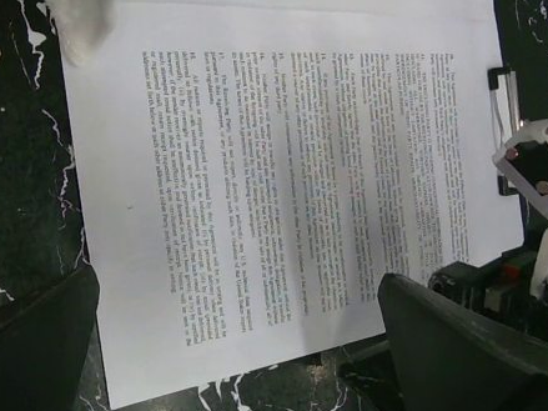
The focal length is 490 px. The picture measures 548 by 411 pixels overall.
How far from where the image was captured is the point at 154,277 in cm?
25.9

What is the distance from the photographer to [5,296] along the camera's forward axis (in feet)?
0.744

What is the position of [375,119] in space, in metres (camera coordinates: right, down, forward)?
(0.066, -0.056, 0.326)

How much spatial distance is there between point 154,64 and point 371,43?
146mm

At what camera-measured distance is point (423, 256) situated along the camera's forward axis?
0.345 metres

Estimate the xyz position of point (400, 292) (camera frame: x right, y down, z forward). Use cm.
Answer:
(3.4, 2.4, 13.5)

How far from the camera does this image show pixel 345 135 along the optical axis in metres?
0.315

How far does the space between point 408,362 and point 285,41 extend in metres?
0.219

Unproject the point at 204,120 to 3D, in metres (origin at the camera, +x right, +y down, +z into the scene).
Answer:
(-0.039, -0.047, 0.272)

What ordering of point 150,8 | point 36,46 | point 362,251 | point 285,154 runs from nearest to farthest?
point 36,46, point 150,8, point 285,154, point 362,251

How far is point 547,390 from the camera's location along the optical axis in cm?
7.1

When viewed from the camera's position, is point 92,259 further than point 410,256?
No

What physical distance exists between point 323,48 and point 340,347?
19.1 cm

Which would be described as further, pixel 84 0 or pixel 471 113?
pixel 471 113

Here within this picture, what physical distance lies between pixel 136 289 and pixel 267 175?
100 mm

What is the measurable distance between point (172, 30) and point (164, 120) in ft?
0.162

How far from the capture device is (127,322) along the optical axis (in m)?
0.253

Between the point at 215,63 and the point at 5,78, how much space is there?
0.108m

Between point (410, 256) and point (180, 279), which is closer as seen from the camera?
point (180, 279)

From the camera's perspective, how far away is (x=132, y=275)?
25.4 centimetres

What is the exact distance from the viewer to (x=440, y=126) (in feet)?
1.155

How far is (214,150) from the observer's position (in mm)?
275

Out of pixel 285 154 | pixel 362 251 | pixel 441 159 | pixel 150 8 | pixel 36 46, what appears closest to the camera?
pixel 36 46
